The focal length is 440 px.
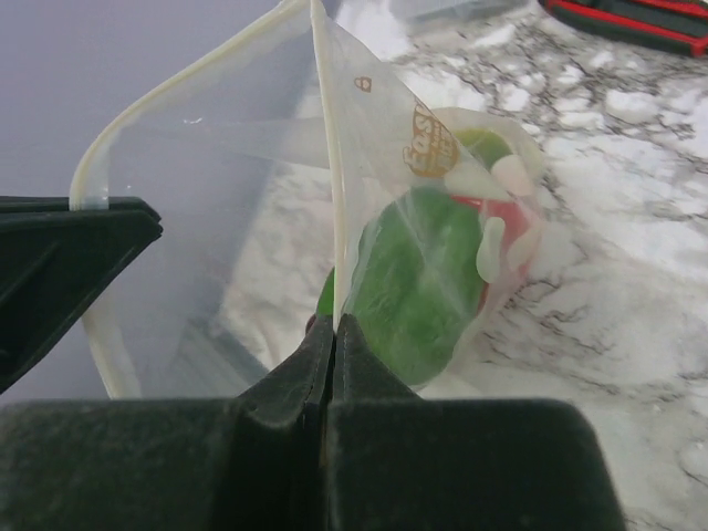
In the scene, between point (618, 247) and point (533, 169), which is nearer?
point (618, 247)

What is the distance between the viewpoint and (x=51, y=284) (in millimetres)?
164

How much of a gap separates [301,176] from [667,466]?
45.0 cm

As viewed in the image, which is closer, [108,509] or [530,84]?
[108,509]

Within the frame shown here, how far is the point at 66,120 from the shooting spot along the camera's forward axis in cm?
45.0

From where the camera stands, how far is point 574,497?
0.096 feet

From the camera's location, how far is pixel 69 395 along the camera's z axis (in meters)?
0.56

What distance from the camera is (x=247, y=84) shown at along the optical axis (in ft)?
1.82

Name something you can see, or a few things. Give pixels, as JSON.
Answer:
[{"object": "zipper", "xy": [335, 166]}]

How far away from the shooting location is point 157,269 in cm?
57.8

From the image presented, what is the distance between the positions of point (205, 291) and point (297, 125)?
0.27 meters

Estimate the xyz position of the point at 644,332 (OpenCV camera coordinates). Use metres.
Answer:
(0.192, 0.043, 0.287)

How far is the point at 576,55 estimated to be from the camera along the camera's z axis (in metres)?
0.35

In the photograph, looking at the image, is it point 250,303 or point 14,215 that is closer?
point 14,215

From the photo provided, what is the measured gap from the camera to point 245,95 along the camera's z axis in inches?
21.94

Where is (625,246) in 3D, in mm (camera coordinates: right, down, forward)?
(189, -15, 303)

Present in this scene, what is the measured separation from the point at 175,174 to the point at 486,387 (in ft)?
1.46

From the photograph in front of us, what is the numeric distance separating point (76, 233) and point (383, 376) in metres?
0.14
